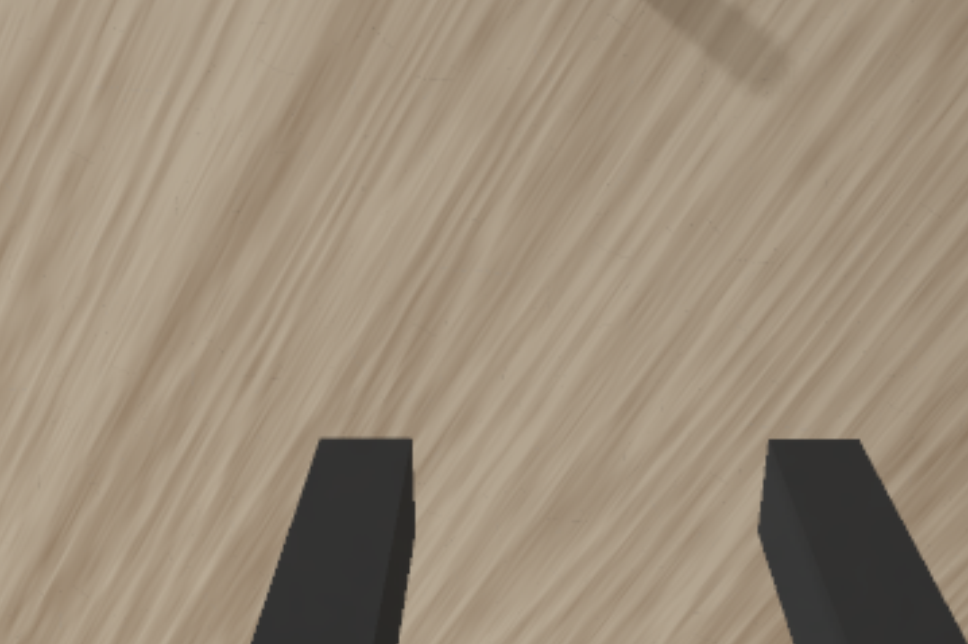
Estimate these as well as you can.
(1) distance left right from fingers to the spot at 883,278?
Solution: right by 15.6 centimeters
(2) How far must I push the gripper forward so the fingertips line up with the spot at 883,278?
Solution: around 28.4 centimeters
